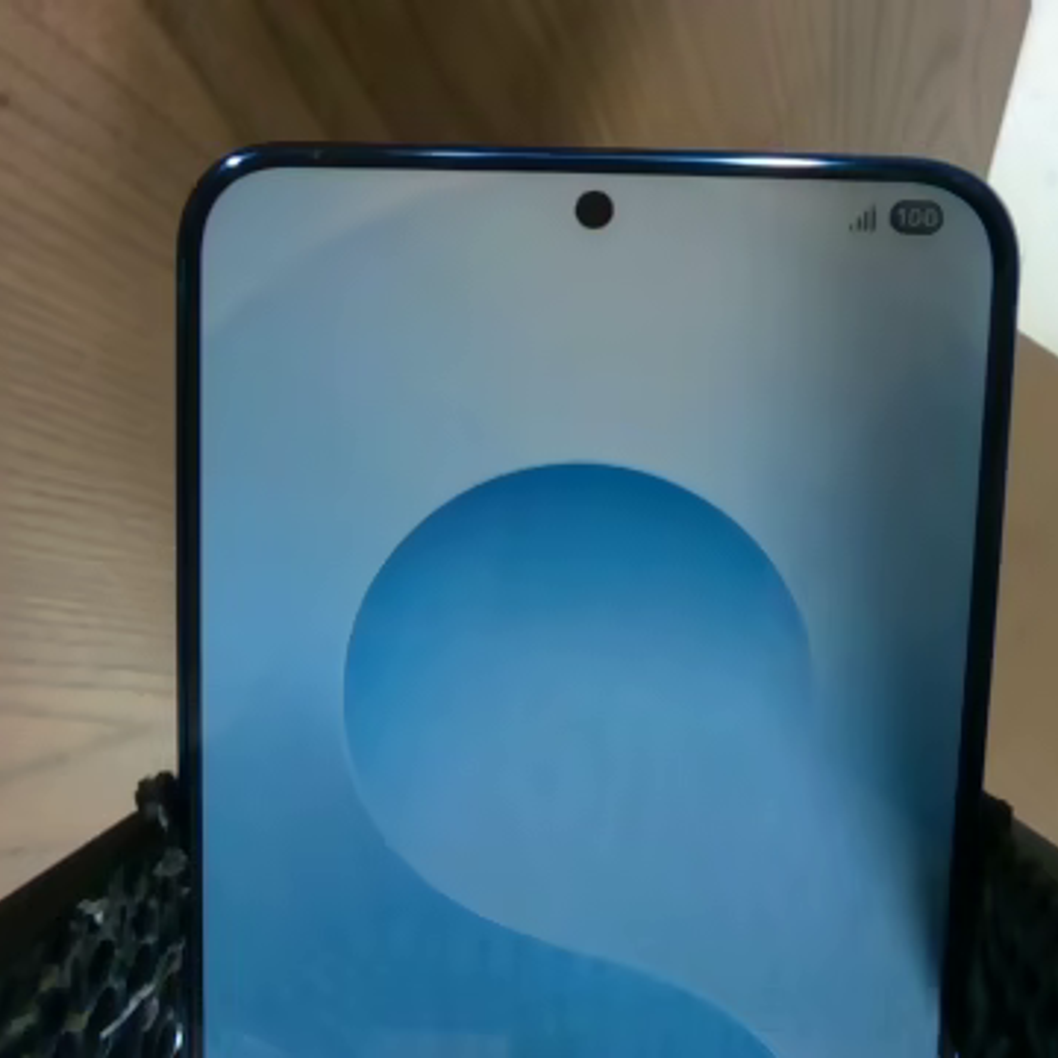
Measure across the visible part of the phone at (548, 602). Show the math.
True span: about 7.7 cm
Opposite edges: (180, 602), (994, 602)
Apparent span = 994 - 180 = 814 px
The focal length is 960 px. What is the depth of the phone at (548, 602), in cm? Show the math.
Depth = focal length * true span / apparent span = 960 * 7.7 / 814 = 9.1 cm
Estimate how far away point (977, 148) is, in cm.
65.7
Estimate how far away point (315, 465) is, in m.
0.09
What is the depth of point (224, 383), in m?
0.09
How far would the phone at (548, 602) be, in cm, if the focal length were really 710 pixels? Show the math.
Depth = focal length * true span / apparent span = 710 * 7.7 / 814 = 6.7 cm
